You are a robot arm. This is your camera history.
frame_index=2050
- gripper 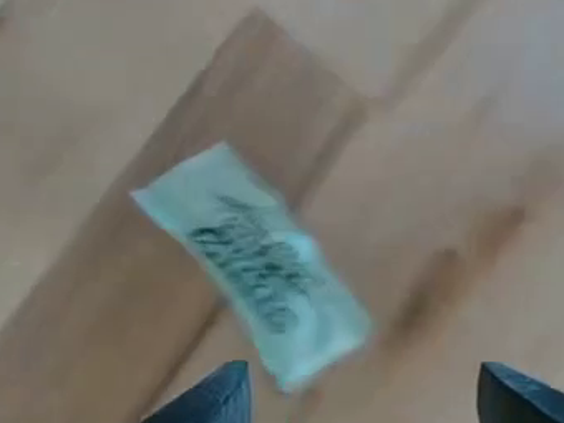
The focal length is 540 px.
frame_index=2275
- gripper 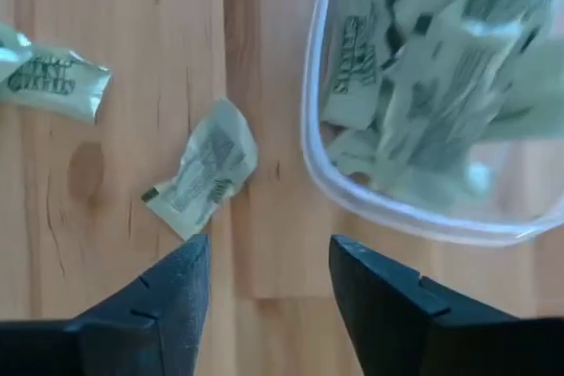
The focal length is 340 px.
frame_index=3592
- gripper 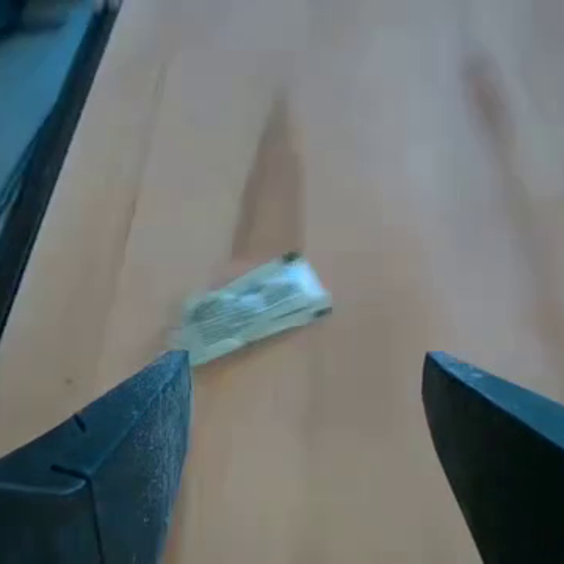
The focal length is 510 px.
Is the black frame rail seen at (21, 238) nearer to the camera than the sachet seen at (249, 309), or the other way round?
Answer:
sachet
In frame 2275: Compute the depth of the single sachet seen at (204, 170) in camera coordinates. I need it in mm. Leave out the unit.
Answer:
151
